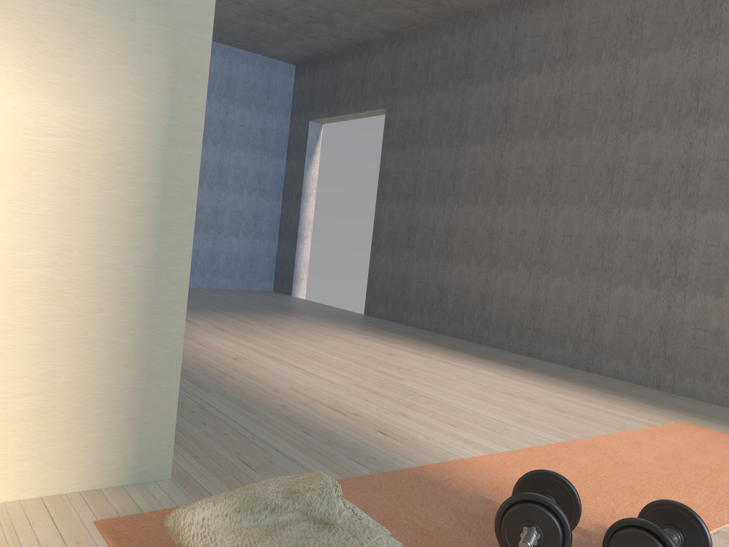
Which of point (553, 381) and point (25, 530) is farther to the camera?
point (553, 381)

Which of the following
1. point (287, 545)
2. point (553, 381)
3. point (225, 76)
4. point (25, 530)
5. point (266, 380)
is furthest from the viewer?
point (225, 76)

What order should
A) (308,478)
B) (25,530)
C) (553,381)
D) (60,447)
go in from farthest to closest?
1. (553,381)
2. (60,447)
3. (25,530)
4. (308,478)

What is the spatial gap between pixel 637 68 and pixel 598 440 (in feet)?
8.82

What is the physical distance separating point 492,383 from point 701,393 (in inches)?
50.0

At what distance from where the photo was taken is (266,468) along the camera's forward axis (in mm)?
1937

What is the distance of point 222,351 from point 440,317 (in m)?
2.35

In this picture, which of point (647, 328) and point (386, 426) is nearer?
point (386, 426)

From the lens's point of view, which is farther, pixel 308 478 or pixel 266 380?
pixel 266 380

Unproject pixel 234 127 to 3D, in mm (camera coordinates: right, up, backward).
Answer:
(-1502, 1680, -7383)

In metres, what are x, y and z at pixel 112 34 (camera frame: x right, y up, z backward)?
(-0.62, 0.59, -1.58)

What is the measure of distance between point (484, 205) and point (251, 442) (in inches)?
138

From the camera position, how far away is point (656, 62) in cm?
409

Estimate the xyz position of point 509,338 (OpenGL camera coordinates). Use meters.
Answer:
(1.12, -0.50, -4.91)

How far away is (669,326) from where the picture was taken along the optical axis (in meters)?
3.92

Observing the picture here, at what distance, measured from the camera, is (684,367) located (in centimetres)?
384

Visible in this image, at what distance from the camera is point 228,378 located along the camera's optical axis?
305 cm

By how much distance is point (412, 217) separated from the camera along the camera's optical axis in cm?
589

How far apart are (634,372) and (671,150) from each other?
141cm

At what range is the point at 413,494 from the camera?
1.86m

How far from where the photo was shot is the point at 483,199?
5204mm

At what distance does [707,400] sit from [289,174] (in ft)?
17.5

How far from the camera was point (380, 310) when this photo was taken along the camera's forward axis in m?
6.19
